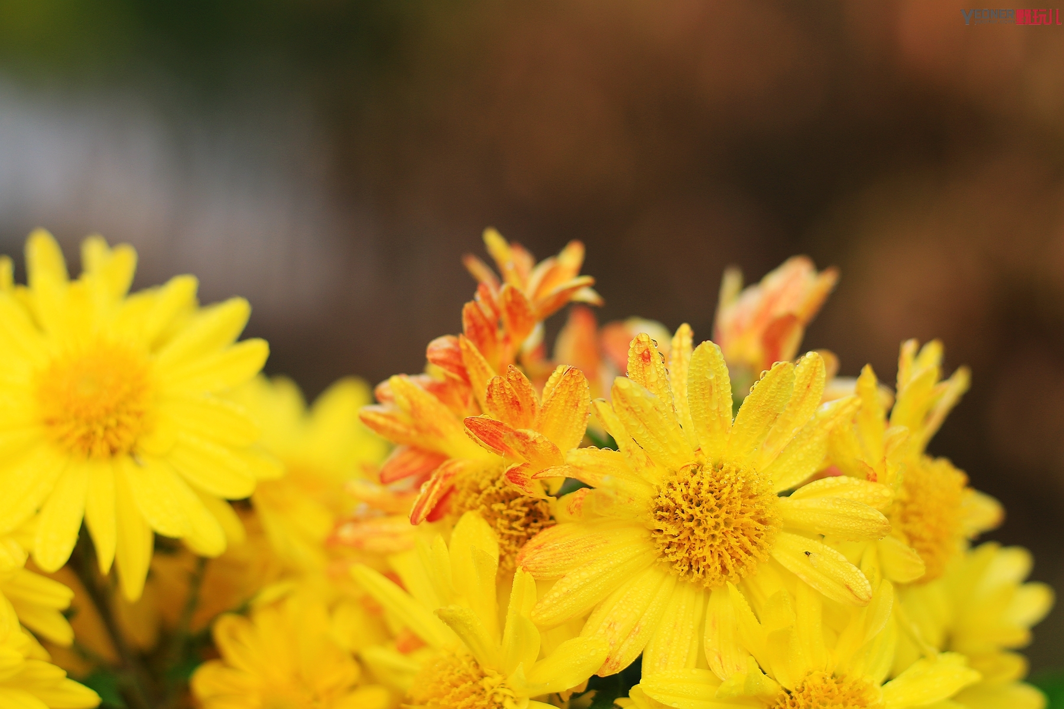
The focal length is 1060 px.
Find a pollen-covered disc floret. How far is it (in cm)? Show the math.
Location: (714, 522)
Opposite edges: (657, 546), (776, 497)
Span in pixels = sqrt((776 - 657)^2 + (546 - 497)^2) = 129 px
True span ≈ 1.4 cm
Depth = focal length * true span / span in pixels = 1060 * 1.4 / 129 = 11.5 cm
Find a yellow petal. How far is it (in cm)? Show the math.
Location: (710, 399)
Opposite edges: (706, 341), (714, 458)
Span in pixels = sqrt((714 - 706)^2 + (458 - 341)^2) = 117 px
True span ≈ 1.3 cm
Depth = focal length * true span / span in pixels = 1060 * 1.3 / 117 = 11.8 cm
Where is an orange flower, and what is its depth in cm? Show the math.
Location: (481, 408)
Opposite edges: (408, 545), (570, 243)
Span in pixels = sqrt((570 - 408)^2 + (545 - 243)^2) = 343 px
True span ≈ 4.1 cm
Depth = focal length * true span / span in pixels = 1060 * 4.1 / 343 = 12.7 cm
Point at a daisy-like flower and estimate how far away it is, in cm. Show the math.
Location: (700, 507)
Opposite edges: (544, 625), (850, 399)
Span in pixels = sqrt((850 - 544)^2 + (625 - 399)^2) = 380 px
True span ≈ 4.2 cm
Depth = focal length * true span / span in pixels = 1060 * 4.2 / 380 = 11.7 cm
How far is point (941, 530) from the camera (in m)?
0.135
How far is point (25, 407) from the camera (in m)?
0.138
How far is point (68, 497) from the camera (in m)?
0.132
